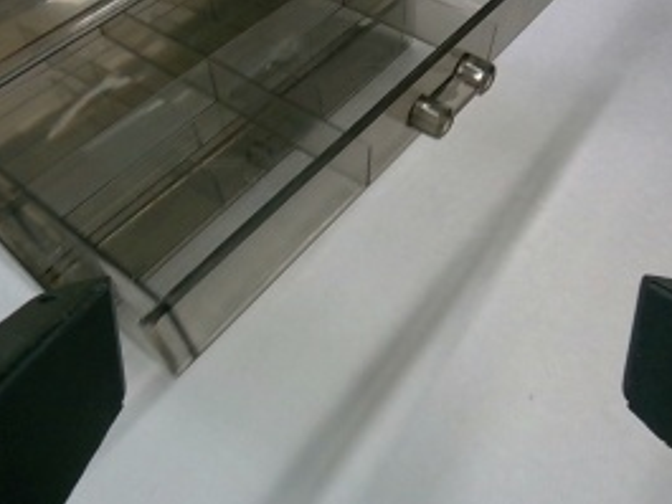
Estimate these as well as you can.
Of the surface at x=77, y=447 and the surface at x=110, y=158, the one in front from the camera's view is the surface at x=77, y=447.
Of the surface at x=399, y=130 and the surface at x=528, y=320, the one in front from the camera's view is the surface at x=399, y=130.
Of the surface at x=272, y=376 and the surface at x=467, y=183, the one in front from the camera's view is the surface at x=272, y=376.
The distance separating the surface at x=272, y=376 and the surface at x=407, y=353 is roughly 55 millimetres.
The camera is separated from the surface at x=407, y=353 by 221 millimetres.
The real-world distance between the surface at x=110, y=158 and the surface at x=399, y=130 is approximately 103 millimetres.
